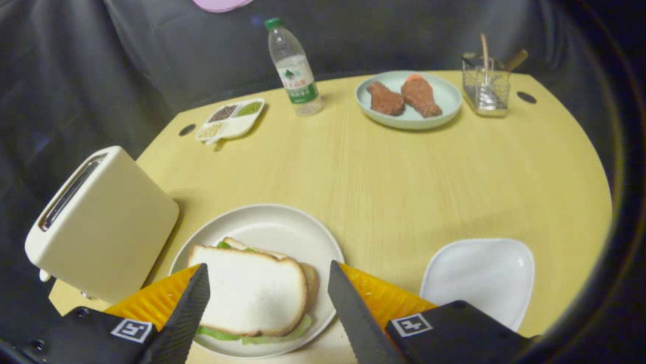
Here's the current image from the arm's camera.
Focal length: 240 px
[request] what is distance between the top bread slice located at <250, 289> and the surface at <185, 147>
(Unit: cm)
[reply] 46.4 centimetres.
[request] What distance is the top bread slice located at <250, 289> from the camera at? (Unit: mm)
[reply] 196 millimetres.
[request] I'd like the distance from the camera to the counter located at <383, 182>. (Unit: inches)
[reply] 12.7 inches.
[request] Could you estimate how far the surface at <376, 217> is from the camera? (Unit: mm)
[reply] 285 millimetres.
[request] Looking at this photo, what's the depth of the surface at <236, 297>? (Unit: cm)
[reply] 19.0 centimetres.
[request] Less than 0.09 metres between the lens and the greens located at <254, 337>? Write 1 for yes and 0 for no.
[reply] 0
